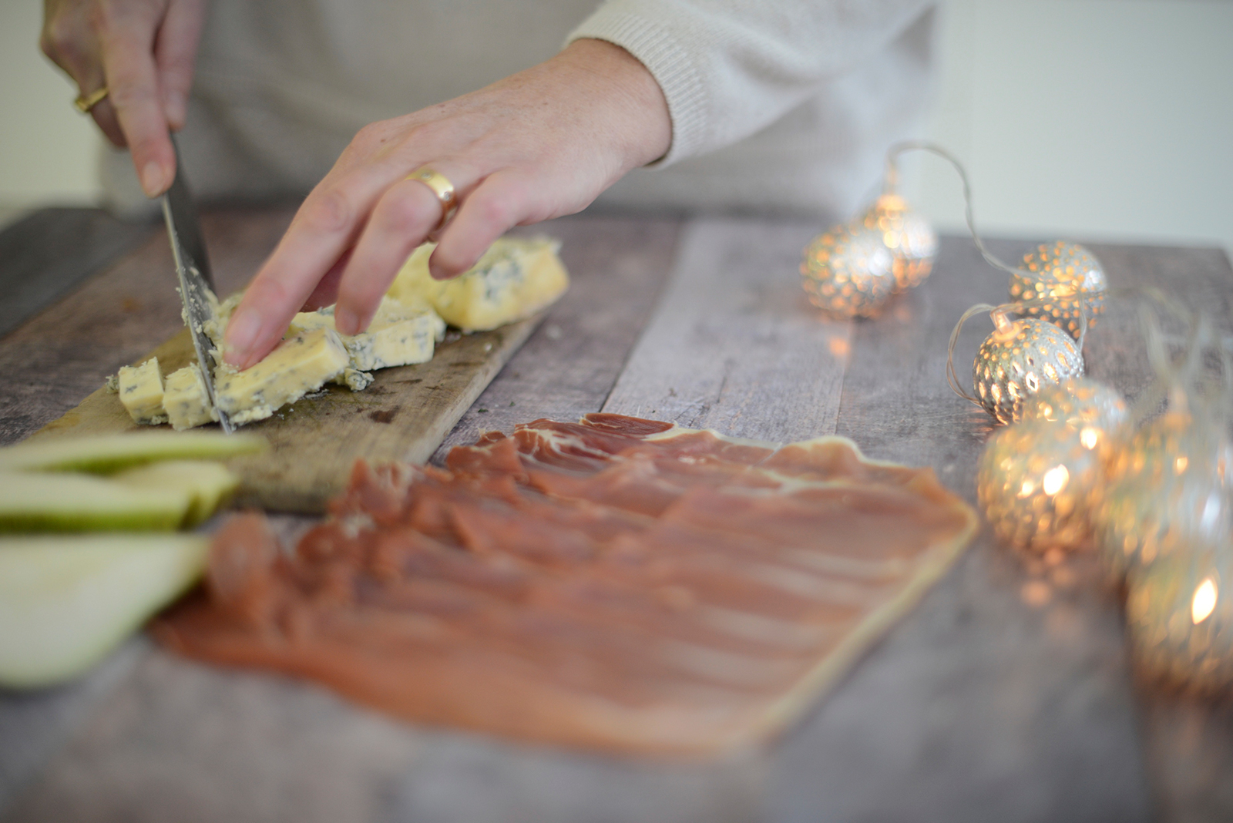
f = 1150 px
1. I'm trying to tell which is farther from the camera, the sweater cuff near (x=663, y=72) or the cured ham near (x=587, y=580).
The sweater cuff.
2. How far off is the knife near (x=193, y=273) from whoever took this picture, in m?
Roughly 0.463 m.
